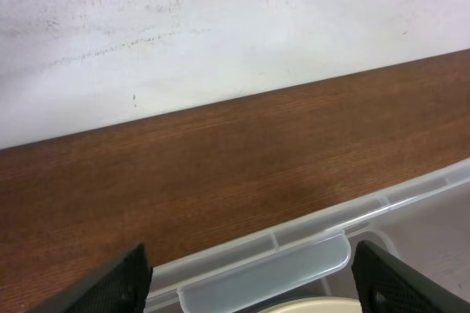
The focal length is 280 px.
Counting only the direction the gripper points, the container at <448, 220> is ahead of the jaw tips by 138 millimetres.
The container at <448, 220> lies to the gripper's right.
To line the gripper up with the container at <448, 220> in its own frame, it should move 180 millimetres right and 95 millimetres down.
